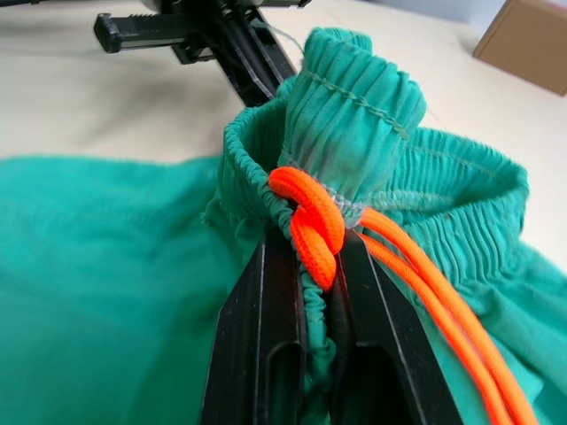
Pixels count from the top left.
**How far is it from the point at <235, 222> over to the point at <76, 173>? Use metres. Number only.**
0.106

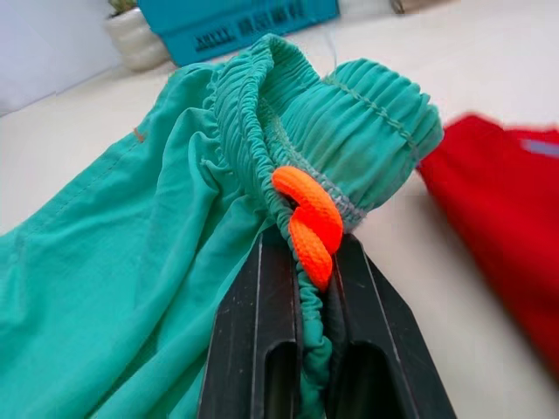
**How far is it from the point at <239, 151> over to the orange drawstring at pixel <307, 217>? Use metres. Number only.**
0.034

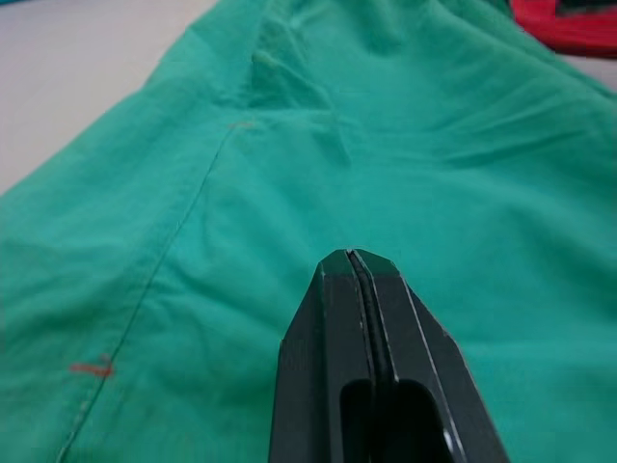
**How far is it from the point at <126, 403> over to the shorts at pixel <289, 145>? Use metres. Number only.**
0.103

